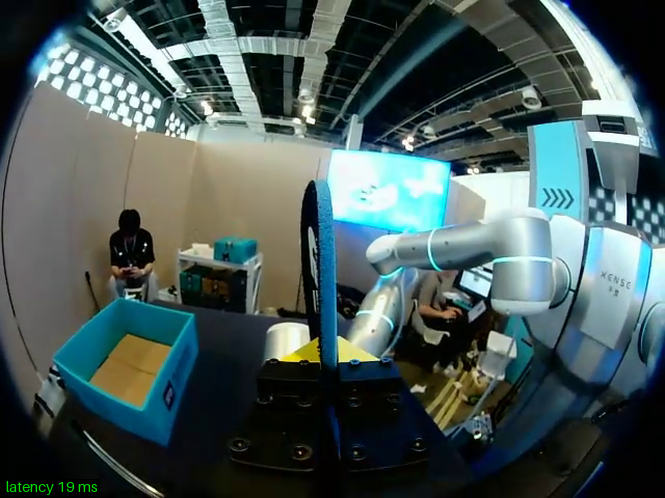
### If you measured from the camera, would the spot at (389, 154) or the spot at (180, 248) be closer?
the spot at (389, 154)

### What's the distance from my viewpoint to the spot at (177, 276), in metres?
1.68 meters

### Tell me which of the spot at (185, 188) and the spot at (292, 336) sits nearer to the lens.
the spot at (292, 336)

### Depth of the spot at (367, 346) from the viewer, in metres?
0.45 meters

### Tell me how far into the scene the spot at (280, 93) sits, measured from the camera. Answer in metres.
5.44 meters

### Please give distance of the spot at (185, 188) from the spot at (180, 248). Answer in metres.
0.69 meters

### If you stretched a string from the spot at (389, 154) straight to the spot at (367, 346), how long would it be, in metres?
1.59 meters

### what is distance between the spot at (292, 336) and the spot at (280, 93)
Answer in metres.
7.43 meters

